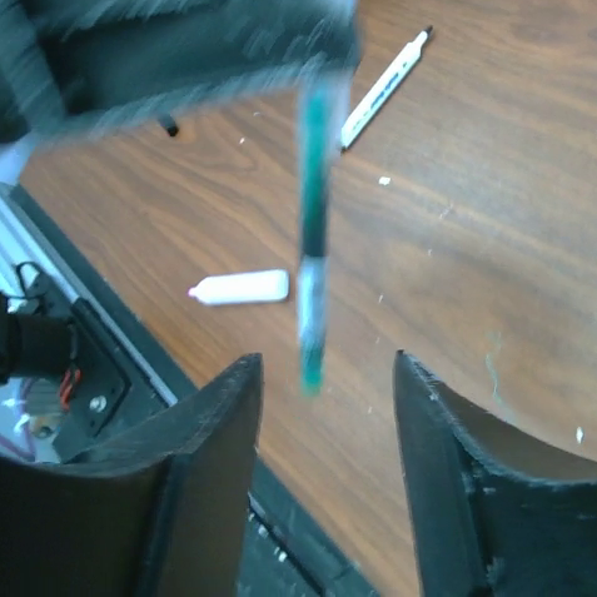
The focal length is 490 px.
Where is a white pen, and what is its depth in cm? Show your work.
Position in the image: (408, 58)
Opposite edges: (342, 140), (431, 28)
Size in the image = √((431 − 342)² + (140 − 28)²) = 143 px
True size ≈ 10.5 cm
Depth = focal length × true size ÷ size in the image = 490 × 10.5 ÷ 143 = 36.0 cm
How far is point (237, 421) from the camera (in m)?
0.111
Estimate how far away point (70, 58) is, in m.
0.115
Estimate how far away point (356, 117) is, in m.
0.375
